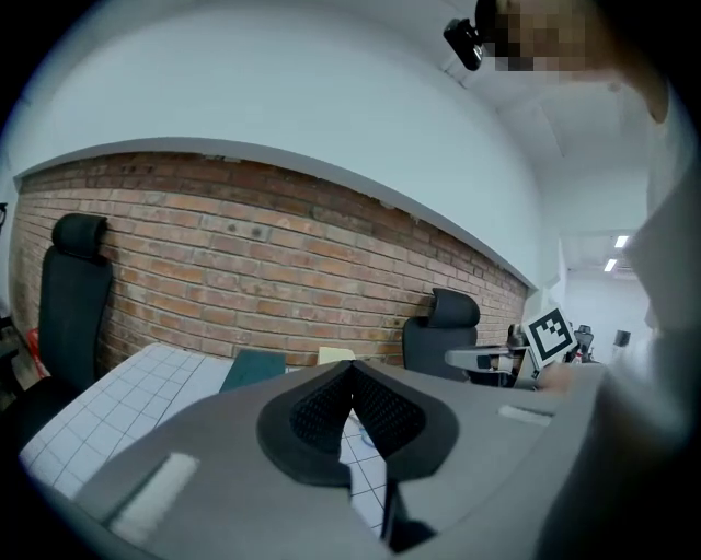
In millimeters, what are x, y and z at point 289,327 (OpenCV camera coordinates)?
(-204, 168, 538)

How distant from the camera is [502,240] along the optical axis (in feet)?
2.52

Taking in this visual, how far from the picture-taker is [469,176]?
0.64 m

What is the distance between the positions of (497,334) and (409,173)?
1458 millimetres

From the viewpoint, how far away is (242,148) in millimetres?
355

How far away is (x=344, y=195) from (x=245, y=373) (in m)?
0.65

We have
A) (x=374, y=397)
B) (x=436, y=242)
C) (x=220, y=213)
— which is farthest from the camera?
(x=436, y=242)

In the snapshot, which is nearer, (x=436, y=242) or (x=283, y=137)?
(x=283, y=137)

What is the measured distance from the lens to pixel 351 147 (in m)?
0.43

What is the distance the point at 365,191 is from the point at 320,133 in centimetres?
23.9

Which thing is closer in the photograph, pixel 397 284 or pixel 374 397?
pixel 374 397

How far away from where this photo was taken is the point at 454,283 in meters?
0.81

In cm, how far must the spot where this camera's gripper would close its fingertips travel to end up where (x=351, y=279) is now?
49.8

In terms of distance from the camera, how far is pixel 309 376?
82 mm

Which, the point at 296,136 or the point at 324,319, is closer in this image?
the point at 296,136

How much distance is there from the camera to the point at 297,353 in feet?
1.80

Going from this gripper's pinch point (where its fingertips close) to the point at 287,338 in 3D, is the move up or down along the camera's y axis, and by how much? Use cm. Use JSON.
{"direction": "down", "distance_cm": 15.5}

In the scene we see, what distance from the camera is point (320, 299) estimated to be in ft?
1.87

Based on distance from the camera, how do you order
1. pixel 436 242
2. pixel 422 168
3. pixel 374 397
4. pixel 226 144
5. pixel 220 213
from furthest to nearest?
pixel 436 242, pixel 422 168, pixel 220 213, pixel 226 144, pixel 374 397

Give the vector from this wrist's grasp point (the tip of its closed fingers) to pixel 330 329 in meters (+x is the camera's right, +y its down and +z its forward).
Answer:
(-0.078, 0.134, 0.478)

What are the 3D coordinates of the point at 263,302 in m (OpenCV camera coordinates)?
(-0.282, 0.078, 0.506)

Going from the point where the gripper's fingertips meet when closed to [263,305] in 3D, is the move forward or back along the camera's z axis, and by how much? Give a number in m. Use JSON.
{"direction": "forward", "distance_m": 0.396}

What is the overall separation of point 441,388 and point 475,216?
891 millimetres

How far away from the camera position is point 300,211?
20.82 inches

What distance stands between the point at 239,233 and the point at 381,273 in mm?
531

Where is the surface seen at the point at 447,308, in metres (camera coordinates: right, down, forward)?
(0.403, 0.124, 0.617)

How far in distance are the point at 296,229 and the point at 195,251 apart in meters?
0.35
